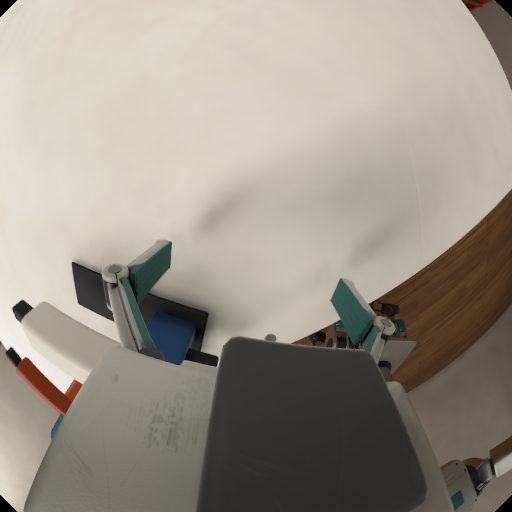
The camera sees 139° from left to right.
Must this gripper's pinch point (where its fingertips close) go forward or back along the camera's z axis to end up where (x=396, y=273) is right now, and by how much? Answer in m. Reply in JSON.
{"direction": "forward", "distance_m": 0.047}

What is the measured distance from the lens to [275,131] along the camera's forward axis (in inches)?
6.55

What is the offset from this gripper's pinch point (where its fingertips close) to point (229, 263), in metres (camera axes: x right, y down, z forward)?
(-0.027, -0.006, 0.044)

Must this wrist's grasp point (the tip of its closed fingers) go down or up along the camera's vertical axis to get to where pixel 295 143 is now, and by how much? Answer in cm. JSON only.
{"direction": "up", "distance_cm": 11.6}

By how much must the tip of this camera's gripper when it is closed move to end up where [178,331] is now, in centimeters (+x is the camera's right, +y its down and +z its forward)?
(-8.7, 7.1, 4.5)

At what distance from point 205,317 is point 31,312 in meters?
0.213

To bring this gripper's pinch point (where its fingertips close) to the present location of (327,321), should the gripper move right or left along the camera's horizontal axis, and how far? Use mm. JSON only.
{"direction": "right", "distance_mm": 90}

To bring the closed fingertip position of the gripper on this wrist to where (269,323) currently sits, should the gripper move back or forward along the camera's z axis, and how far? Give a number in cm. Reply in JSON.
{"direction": "forward", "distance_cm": 7.4}

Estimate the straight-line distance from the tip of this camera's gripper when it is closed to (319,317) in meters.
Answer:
0.122

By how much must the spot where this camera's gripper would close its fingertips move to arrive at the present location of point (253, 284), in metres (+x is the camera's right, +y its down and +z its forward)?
(-0.003, 0.016, 0.053)

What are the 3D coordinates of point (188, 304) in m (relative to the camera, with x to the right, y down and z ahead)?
(-0.080, 0.058, 0.238)

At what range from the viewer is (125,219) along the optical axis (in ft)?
0.650

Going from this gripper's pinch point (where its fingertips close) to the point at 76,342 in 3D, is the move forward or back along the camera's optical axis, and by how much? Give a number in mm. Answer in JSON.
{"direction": "back", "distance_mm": 35}

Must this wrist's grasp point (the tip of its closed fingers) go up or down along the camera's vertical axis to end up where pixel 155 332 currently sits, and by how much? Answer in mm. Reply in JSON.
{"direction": "down", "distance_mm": 70}

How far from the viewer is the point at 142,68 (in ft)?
0.439

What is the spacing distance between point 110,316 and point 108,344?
0.111m

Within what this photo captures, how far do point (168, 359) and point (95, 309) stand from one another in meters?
0.165

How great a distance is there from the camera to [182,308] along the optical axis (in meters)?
0.230

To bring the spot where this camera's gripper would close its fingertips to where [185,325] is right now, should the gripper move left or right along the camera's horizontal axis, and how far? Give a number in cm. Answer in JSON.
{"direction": "left", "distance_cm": 8.3}

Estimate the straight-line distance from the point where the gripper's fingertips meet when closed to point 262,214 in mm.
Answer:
59
